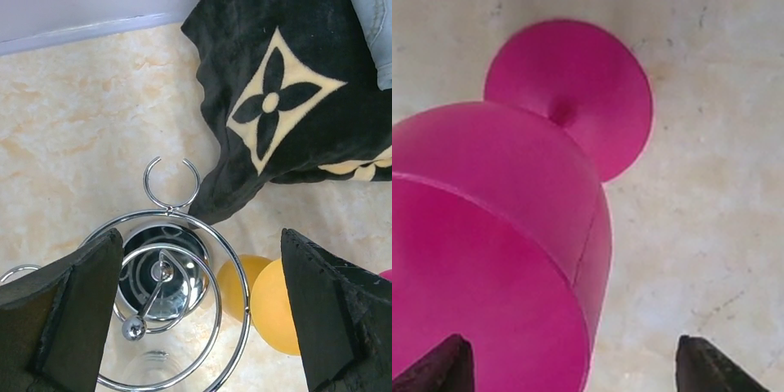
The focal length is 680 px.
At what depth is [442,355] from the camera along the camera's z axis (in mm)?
125

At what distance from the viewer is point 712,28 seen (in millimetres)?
273

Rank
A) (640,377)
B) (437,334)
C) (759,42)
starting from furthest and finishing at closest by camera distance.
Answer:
(640,377)
(759,42)
(437,334)

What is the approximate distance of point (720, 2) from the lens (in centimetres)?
26.9

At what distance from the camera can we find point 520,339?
19.5 cm

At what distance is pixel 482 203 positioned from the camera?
13.4cm

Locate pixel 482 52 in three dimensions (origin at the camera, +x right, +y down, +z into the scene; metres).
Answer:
(-0.046, -0.061, 0.297)

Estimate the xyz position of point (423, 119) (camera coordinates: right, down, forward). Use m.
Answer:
(-0.041, -0.019, 0.172)

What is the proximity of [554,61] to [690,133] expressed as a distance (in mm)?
65

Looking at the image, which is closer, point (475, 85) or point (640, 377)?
point (475, 85)

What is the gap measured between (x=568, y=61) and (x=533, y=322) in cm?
13.1

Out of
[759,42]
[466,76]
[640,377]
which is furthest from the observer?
[640,377]

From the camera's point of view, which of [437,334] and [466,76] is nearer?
[437,334]

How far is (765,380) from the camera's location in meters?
0.340

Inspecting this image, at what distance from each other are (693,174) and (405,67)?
137 mm

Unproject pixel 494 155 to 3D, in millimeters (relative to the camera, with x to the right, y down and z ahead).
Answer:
(-21, -9, 153)

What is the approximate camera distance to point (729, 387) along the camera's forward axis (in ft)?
0.349

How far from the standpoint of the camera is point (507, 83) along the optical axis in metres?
0.298

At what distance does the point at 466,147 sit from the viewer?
0.153 metres

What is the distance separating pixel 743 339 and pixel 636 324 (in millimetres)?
54

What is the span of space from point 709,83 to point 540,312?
0.433ft

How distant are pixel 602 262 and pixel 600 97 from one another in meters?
0.137
